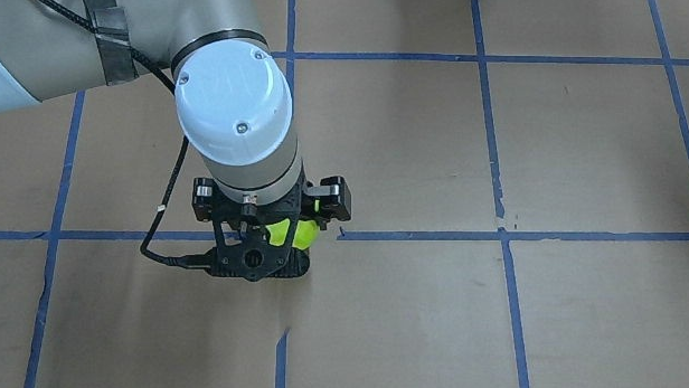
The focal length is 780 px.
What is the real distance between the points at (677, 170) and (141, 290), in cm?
62.2
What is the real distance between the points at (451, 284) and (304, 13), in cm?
39.1
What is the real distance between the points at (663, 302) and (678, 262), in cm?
5.4
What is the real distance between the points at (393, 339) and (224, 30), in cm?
40.0
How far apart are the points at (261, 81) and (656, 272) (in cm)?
55.5
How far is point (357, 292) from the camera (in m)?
0.829
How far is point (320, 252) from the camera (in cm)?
83.6
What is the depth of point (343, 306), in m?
0.818
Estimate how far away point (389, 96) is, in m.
0.949
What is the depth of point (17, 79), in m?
0.550
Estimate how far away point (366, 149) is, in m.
0.911
